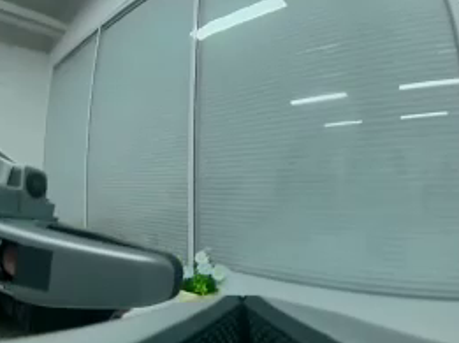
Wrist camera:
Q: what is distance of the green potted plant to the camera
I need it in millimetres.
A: Looks like 631 mm.
